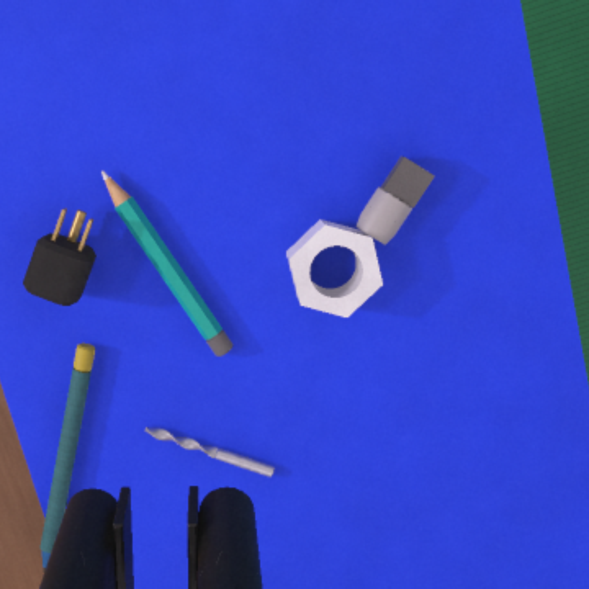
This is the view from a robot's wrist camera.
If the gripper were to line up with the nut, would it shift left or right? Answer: right
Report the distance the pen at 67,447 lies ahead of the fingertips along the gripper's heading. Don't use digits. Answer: ten inches
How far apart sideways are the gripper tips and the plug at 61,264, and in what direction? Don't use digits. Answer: two inches left
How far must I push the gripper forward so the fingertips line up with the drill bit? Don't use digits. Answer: ten inches
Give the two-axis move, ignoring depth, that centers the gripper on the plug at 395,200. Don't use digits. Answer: four inches right, one inch up
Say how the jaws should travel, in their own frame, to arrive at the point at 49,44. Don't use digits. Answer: three inches left, four inches up, ten inches forward
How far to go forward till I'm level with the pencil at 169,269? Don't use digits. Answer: ten inches
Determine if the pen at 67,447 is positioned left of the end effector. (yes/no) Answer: yes
